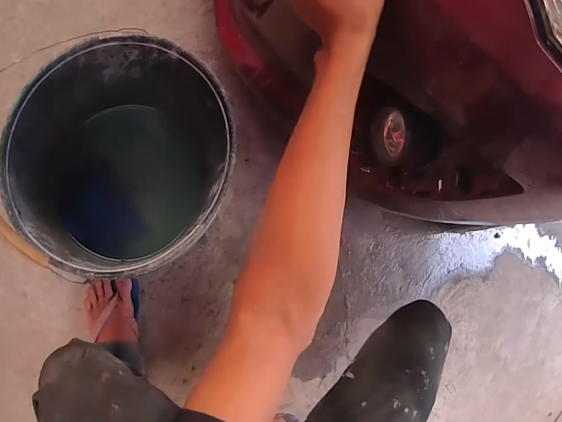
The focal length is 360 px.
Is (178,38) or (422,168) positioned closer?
(422,168)

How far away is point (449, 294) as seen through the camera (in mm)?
922

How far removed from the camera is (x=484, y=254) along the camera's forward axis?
3.299 feet

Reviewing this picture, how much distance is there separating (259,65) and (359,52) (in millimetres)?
312

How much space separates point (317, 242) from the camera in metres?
0.30

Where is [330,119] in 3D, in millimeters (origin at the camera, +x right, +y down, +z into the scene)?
(39, -74, 279)

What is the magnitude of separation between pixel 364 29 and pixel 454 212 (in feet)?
2.34

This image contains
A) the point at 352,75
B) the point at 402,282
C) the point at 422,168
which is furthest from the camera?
the point at 402,282

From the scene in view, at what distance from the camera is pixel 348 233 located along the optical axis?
83.6 cm

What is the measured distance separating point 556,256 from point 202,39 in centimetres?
156.7

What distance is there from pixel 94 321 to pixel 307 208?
532mm

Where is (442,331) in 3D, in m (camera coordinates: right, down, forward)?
(0.279, 0.210, 0.549)

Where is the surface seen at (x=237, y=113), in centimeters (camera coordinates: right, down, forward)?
(-10.2, -22.1, 78.6)

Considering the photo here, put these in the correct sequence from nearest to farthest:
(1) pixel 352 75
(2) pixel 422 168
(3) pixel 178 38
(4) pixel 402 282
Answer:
1. (1) pixel 352 75
2. (2) pixel 422 168
3. (3) pixel 178 38
4. (4) pixel 402 282

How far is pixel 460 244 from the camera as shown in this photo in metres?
0.97

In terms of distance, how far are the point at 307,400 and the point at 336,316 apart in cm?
21.7

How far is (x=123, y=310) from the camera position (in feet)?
2.03

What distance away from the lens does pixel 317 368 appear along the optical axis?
769 mm

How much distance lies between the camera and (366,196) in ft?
1.86

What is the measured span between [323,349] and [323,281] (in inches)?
21.51

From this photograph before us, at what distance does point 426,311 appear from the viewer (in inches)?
22.74

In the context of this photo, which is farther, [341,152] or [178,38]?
[178,38]

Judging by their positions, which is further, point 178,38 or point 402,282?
point 402,282
